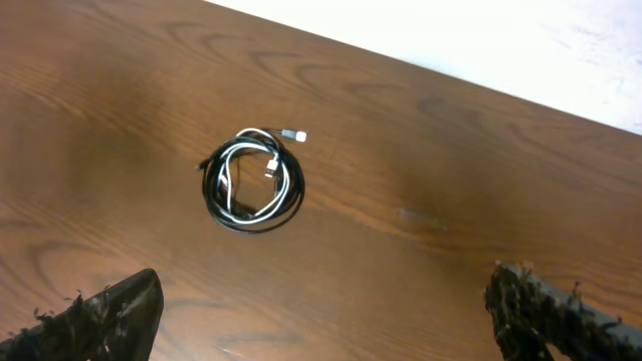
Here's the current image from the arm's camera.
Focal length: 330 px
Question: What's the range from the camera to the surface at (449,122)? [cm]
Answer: Somewhere near 59.0 cm.

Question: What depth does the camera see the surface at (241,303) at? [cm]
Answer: Its depth is about 45.2 cm.

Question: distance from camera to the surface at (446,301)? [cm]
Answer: Roughly 46.3 cm from the viewpoint.

